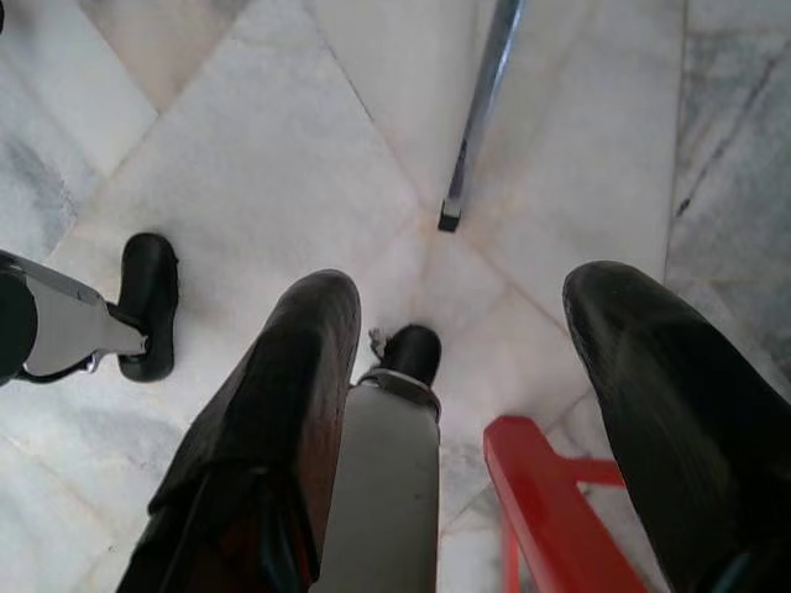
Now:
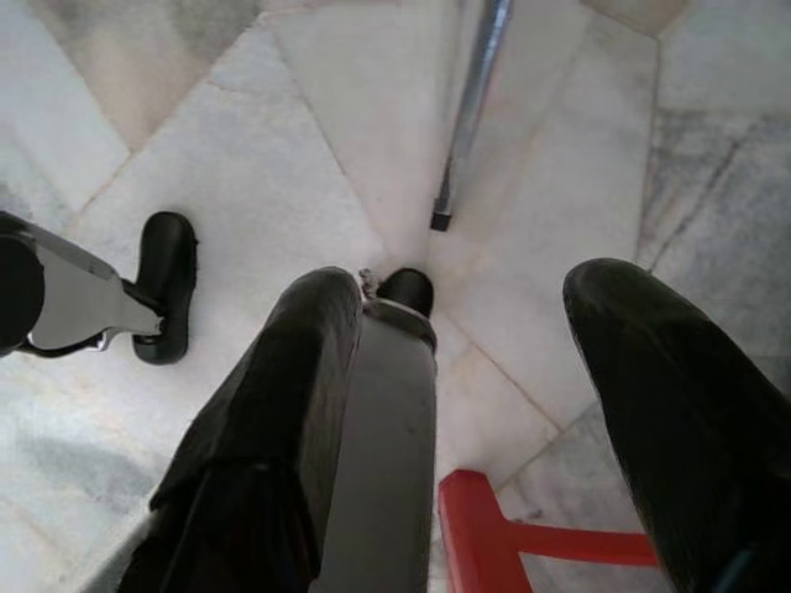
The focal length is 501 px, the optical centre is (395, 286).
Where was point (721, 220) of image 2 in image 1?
[759, 143]
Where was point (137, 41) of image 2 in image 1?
[160, 0]
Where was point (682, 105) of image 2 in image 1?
[713, 26]
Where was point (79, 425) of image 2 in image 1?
[120, 393]
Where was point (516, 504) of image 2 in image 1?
[563, 449]
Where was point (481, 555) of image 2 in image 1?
[536, 490]
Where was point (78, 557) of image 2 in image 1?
[125, 527]
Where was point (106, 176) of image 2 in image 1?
[136, 138]
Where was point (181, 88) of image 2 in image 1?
[205, 44]
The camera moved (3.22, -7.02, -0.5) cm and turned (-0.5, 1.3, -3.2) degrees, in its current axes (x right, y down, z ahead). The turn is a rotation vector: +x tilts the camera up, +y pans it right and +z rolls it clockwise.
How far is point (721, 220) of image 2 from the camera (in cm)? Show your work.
Same point in image 1: (759, 143)
Lens distortion: small
Corrected for the turn = (759, 143) rotated by (0.5, -1.3, 3.2) degrees = (750, 161)
Parallax in y = 161 − 220 = -59 px
Pixels from centre = 161 − 286 = -125 px
Depth = (focal length × move down − pixels from centre × move ahead) ÷ parallax = (501 × (-7.02) − (-125) × (-0.5)) ÷ (-59) = (-3517.02 − 62.5) ÷ (-59) = -3579.52 ÷ (-59) = 60.7 cm
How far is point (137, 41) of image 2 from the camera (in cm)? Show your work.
Same point in image 1: (160, 0)
Lens distortion: small
Corrected for the turn = (160, 0) rotated by (0.5, -1.3, 3.2) degrees = (162, -22)
Parallax in y = -22 − 41 = -63 px
Pixels from centre = -22 − 286 = -308 px
Depth = (focal length × move down − pixels from centre × move ahead) ÷ parallax = (501 × (-7.02) − (-308) × (-0.5)) ÷ (-63) = (-3517.02 − 154) ÷ (-63) = -3671.02 ÷ (-63) = 58.3 cm
